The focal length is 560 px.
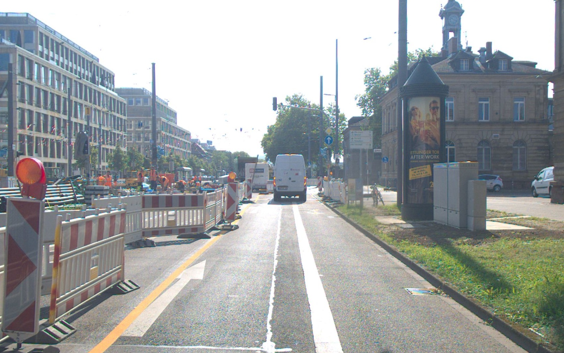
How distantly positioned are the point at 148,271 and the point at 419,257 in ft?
15.3

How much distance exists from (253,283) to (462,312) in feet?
9.88

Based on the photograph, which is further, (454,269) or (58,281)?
(454,269)

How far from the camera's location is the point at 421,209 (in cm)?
1871

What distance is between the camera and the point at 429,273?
8917 mm

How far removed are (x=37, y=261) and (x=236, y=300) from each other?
2.95 metres

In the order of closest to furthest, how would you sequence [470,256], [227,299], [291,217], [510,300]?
1. [510,300]
2. [227,299]
3. [470,256]
4. [291,217]

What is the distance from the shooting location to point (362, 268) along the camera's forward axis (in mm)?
9517

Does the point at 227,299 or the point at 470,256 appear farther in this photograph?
the point at 470,256

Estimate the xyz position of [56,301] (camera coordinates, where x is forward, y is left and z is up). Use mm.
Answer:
(4716, 1857, -979)

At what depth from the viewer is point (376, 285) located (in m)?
8.13

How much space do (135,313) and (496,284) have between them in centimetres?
449

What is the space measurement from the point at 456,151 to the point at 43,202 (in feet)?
168

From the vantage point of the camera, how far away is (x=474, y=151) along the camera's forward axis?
171 ft

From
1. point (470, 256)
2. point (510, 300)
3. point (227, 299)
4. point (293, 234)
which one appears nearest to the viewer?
point (510, 300)

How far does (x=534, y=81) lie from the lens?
52257mm

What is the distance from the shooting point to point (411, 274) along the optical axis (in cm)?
910

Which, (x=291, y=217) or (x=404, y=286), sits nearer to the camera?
(x=404, y=286)

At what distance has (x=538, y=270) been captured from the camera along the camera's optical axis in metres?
7.88

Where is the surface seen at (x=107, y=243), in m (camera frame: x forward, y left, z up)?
(6.80, 2.07, -0.76)

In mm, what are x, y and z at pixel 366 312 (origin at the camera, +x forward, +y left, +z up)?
(6457, -976, -1490)

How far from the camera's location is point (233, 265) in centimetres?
968

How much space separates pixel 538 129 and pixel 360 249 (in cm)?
4630
